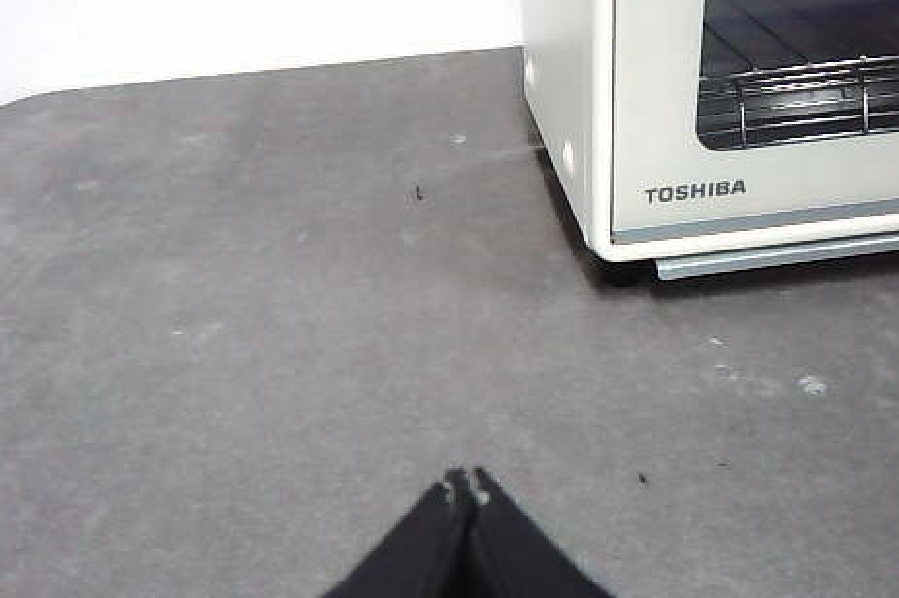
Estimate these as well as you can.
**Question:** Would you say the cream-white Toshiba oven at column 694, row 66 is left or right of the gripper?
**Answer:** Right.

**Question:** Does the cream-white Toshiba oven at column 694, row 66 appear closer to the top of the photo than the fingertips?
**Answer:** Yes.

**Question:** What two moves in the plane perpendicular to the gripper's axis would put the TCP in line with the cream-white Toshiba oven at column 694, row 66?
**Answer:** 3.3 in to the right, 1.7 in up.

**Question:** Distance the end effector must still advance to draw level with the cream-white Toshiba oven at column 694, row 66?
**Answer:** 9.4 in.

